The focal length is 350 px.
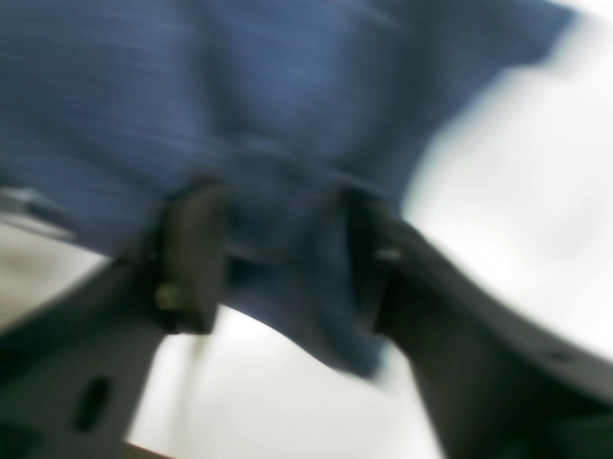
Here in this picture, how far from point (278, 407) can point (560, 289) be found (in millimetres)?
157

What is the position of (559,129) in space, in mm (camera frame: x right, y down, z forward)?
(122, -48, 176)

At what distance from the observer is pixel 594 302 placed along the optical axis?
0.593ft

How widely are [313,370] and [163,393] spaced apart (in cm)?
8.6

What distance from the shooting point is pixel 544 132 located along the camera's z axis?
17.6 centimetres

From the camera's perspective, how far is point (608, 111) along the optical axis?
175mm

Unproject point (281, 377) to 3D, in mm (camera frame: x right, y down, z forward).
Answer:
(-14, 80, 189)

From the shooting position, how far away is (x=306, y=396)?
18.9cm

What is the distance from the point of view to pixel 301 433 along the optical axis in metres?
0.190

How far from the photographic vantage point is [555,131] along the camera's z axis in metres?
0.176

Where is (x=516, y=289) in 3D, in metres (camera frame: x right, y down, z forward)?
(0.105, 0.030, 0.182)

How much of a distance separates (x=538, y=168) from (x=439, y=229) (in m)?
0.056

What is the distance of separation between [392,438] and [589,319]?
11.6 cm

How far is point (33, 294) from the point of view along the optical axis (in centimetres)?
19.1

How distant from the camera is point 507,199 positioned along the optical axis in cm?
17.9

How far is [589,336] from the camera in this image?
0.597 ft

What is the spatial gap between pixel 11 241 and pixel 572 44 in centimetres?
31.0

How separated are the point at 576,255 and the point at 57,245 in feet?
0.897
